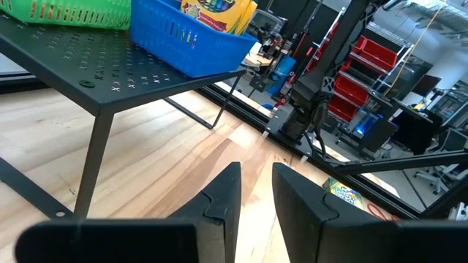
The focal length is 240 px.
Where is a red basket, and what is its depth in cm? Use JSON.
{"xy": [348, 88], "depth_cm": 371.1}
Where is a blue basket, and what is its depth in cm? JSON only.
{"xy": [203, 51], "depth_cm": 23.8}
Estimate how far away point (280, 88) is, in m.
3.527
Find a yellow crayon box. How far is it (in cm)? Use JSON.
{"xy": [218, 13], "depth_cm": 28.8}
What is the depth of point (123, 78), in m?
0.190
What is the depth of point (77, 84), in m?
0.155
